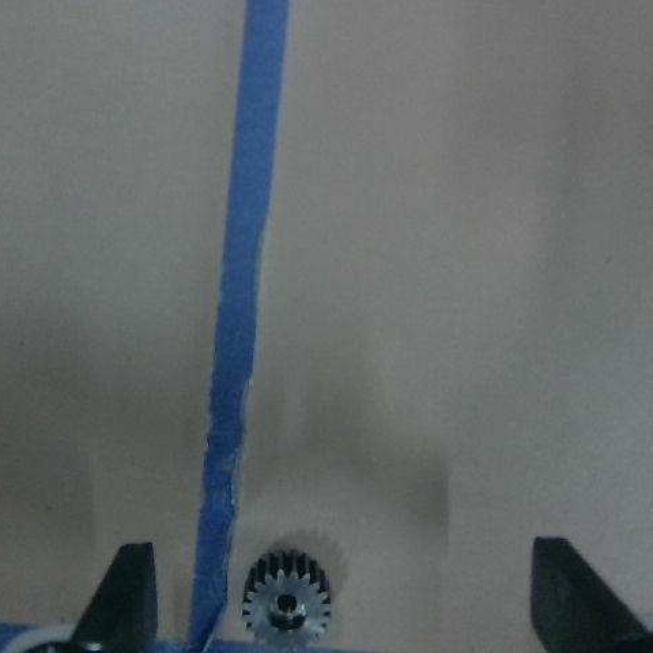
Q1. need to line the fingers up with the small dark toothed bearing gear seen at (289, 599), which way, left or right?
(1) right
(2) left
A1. 2

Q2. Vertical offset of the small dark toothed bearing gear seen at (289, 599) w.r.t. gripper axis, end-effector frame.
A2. down: 1.0 cm

